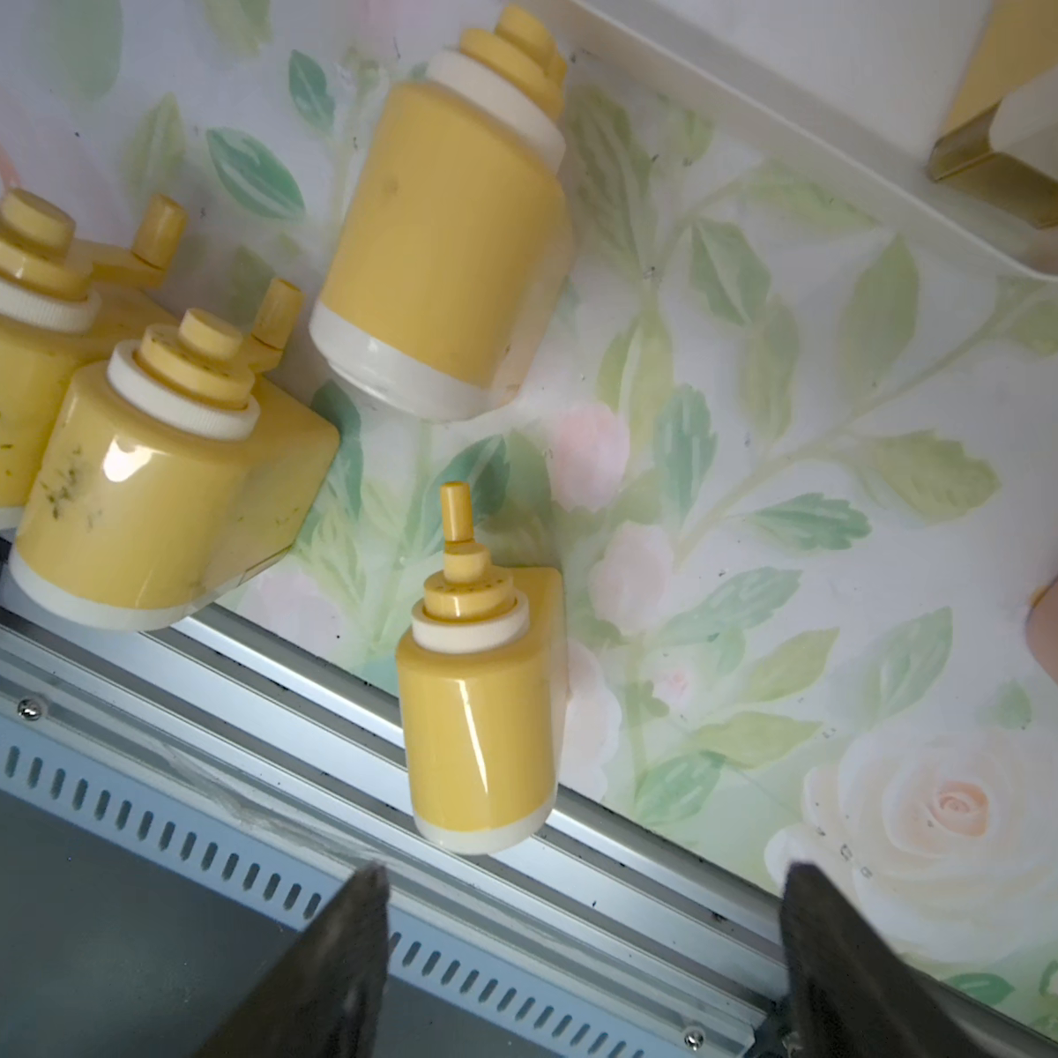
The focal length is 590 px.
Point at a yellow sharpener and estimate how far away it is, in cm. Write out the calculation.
Pixel: (480, 655)
Opposite edges: (476, 541), (489, 853)
Size in pixels = sqrt((489 - 476)^2 + (853 - 541)^2) = 312 px
True size: about 8.8 cm
Depth = focal length * true size / size in pixels = 590 * 8.8 / 312 = 16.6 cm
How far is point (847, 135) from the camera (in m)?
0.195
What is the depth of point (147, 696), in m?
0.270
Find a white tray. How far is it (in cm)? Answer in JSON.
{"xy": [826, 78], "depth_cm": 19.1}
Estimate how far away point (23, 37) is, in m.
0.194
